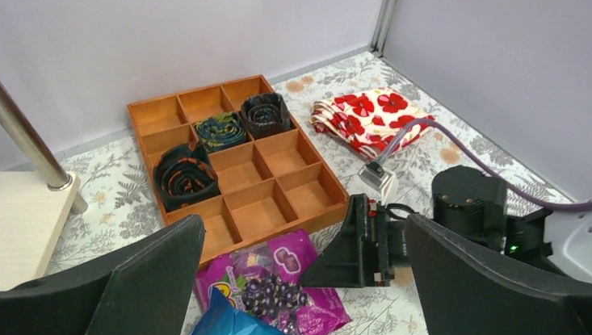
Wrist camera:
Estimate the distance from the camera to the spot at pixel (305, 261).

42.9 centimetres

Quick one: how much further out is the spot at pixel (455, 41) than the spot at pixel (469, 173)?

41.1 centimetres

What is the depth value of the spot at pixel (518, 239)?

33.9 centimetres

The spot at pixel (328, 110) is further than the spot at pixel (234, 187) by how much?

9.4 centimetres

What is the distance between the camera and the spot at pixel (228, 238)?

51.5 centimetres

